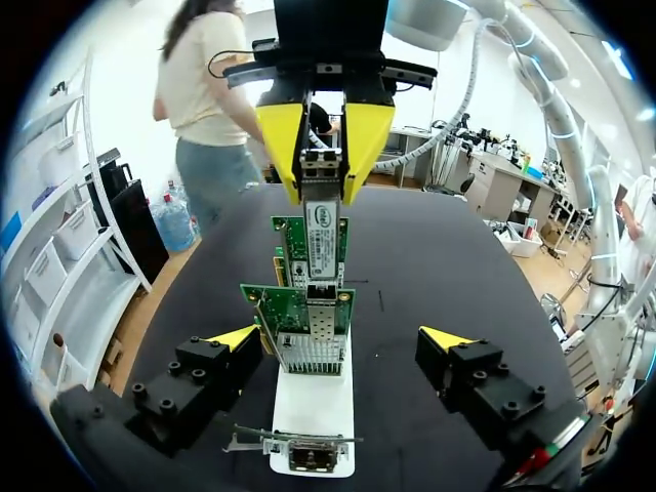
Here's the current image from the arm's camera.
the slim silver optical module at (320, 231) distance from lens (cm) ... 10.8
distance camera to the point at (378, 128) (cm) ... 10.3
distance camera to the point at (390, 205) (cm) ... 52.4
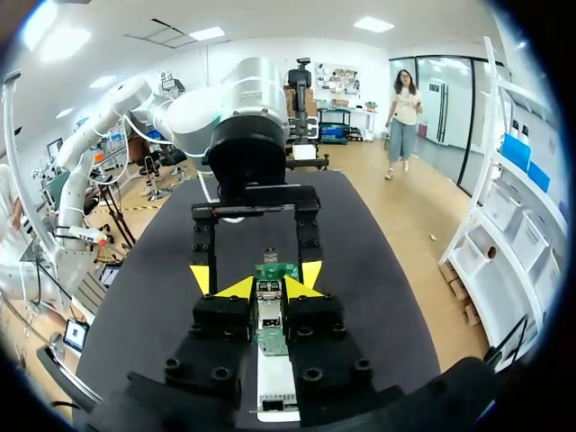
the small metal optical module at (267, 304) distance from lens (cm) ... 13.2
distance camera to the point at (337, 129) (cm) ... 338.0
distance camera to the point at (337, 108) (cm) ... 332.2
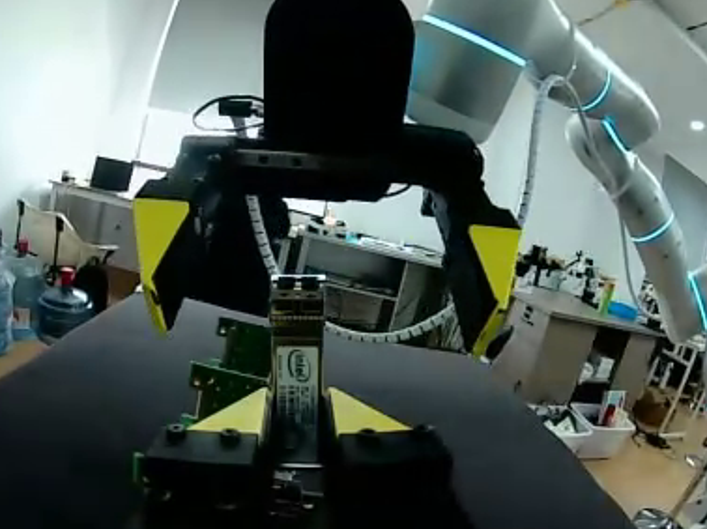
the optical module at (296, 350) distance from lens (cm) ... 10.3
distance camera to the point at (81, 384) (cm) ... 32.7
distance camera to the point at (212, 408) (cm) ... 18.1
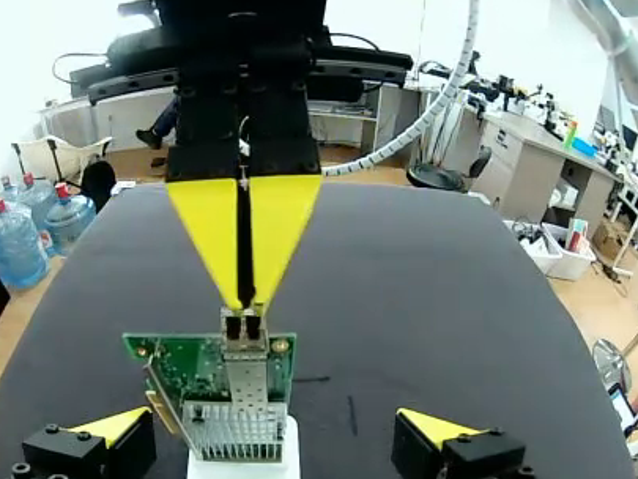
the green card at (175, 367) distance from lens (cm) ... 11.1
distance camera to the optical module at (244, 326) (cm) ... 10.7
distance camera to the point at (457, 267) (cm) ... 41.4
